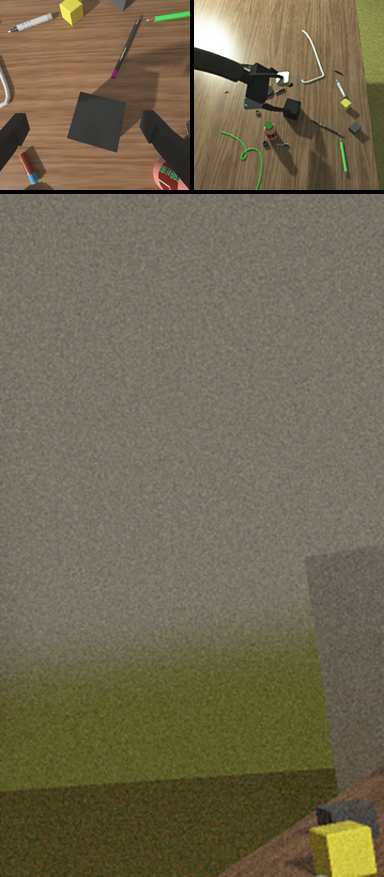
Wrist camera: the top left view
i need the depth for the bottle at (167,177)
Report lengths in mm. 156 mm.
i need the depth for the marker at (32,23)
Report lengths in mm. 241 mm.
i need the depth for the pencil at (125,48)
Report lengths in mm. 233 mm.
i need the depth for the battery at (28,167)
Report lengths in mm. 173 mm.
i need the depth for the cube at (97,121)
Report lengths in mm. 149 mm.
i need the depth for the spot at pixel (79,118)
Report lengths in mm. 149 mm.
